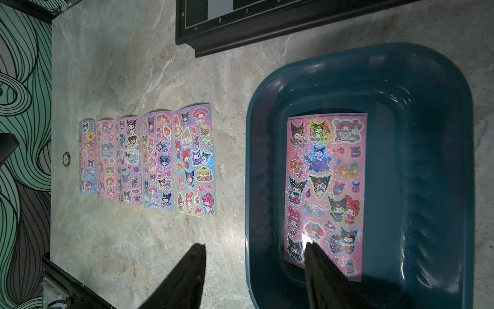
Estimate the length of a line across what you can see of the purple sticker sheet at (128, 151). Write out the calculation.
Physical size ≈ 16.8 cm
Endpoints: (127, 117), (130, 203)
Size in the image = √((130 - 127)² + (203 - 117)²) = 86 px
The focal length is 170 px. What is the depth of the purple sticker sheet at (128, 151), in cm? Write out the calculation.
Distance = focal length × physical size / size in the image = 170 × 16.8 / 86 = 33.2 cm
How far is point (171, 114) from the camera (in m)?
0.305
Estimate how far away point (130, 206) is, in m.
0.365
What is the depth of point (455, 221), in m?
0.130
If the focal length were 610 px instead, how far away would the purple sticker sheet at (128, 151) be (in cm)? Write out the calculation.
Distance = focal length × physical size / size in the image = 610 × 16.8 / 86 = 119.2 cm
